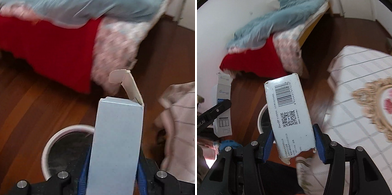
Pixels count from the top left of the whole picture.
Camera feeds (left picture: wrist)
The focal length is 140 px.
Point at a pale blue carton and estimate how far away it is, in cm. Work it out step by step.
Pixel: (115, 162)
Opposite edges: (91, 146), (139, 153)
Size in pixels = √((139 - 91)² + (153 - 146)²) = 49 px
Physical size ≈ 3.4 cm
Distance = focal length · physical size / size in pixels = 140 · 3.4 / 49 = 9.7 cm
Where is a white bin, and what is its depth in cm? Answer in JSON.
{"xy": [67, 137], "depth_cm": 48.3}
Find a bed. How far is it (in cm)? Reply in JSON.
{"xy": [87, 2], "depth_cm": 41.5}
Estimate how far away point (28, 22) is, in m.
0.56
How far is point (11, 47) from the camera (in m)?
0.76
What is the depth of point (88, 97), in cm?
88.8
